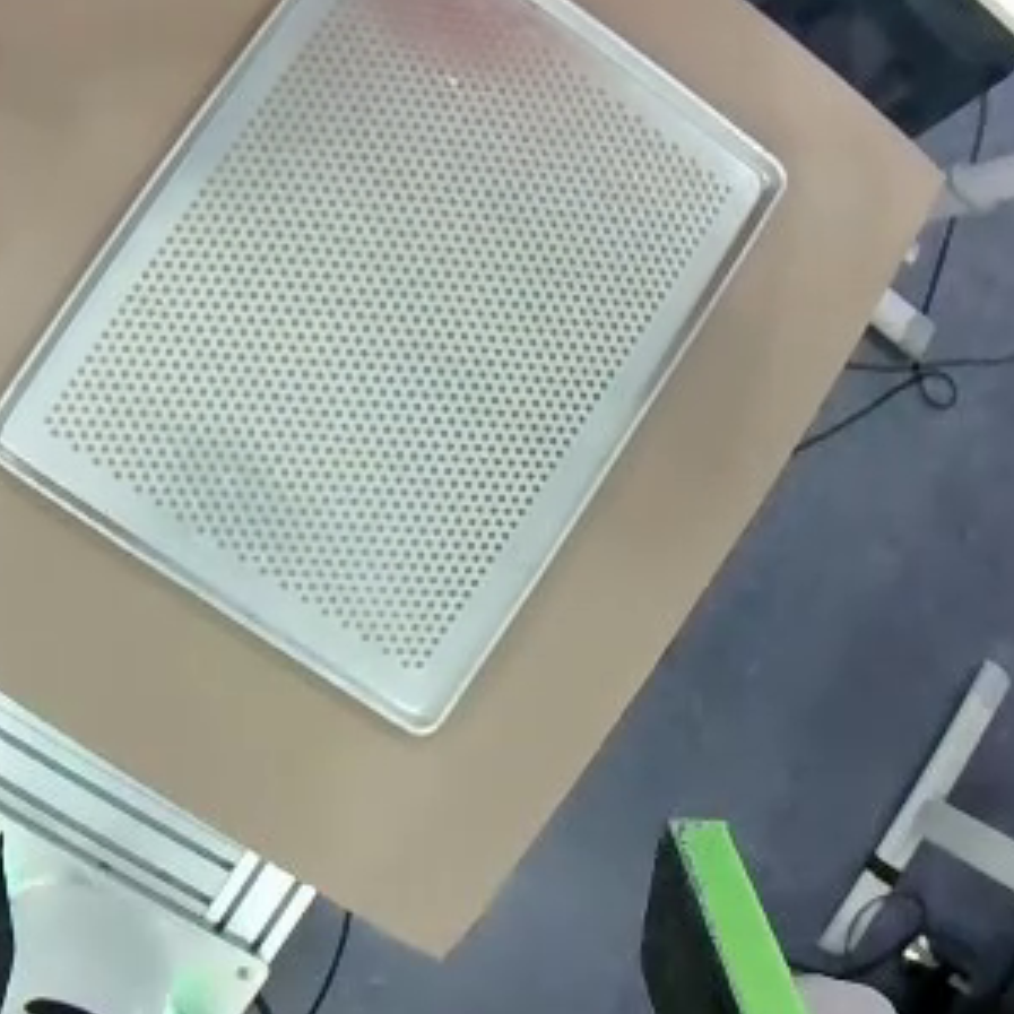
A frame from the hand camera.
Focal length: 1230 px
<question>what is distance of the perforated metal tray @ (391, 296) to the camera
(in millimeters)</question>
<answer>Roughly 686 mm.</answer>
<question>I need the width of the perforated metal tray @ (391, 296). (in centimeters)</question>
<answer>Roughly 30.8 cm.</answer>
